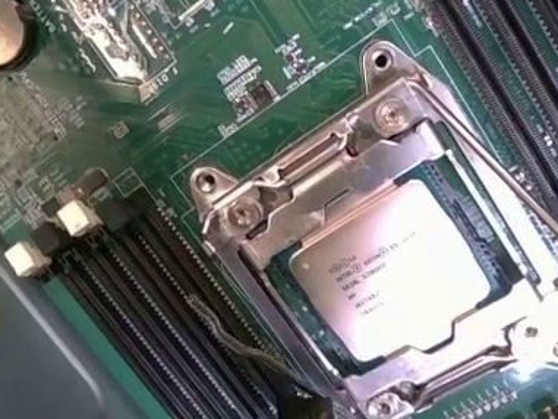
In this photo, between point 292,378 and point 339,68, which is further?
point 292,378

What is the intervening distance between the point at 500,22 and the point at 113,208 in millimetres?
104

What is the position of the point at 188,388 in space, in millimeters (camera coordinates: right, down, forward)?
(-28, 56, 176)

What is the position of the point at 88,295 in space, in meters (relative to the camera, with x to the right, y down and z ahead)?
(-0.057, 0.025, 0.168)

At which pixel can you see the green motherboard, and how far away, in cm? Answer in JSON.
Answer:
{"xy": [233, 54], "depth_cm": 15.2}

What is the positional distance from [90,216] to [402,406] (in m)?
0.103

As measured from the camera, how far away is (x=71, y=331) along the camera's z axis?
17.4 cm

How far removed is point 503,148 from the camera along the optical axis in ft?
0.490

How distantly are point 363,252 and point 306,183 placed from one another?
0.93 inches

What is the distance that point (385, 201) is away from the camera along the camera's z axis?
150 millimetres

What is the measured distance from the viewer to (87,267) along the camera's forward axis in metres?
0.168

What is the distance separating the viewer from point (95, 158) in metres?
0.162

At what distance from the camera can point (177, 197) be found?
6.42 inches

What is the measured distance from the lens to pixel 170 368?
0.175 meters

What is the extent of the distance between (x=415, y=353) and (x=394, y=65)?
0.078m

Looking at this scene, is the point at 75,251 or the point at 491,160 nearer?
the point at 491,160

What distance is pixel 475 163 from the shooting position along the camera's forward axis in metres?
0.149
